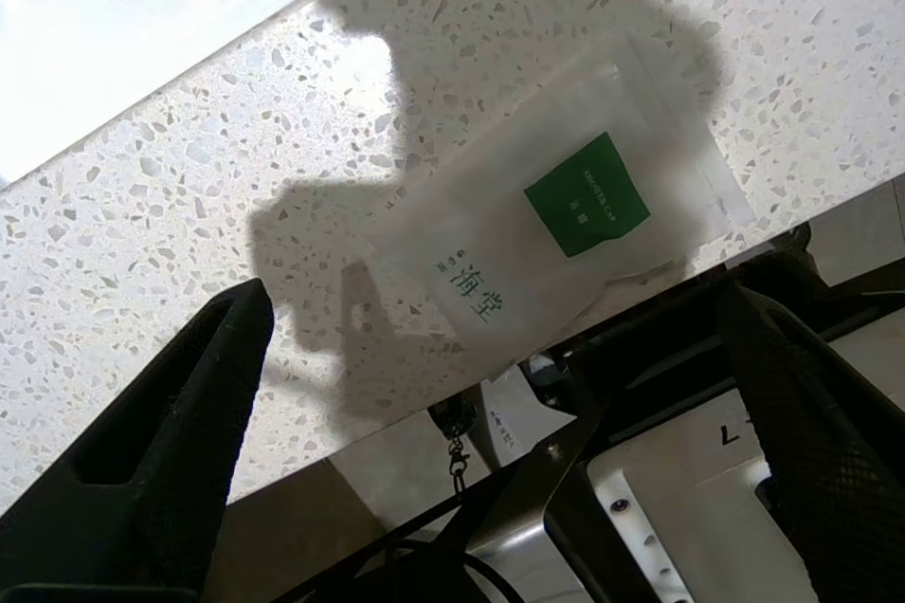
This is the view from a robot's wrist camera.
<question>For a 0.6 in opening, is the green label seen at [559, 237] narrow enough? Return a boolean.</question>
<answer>false</answer>
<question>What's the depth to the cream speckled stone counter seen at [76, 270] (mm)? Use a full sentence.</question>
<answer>The z-distance from the camera to the cream speckled stone counter seen at [76, 270] is 199 mm.</answer>
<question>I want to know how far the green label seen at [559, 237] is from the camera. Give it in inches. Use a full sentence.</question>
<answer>In camera coordinates, the green label seen at [559, 237] has a depth of 8 in.</answer>
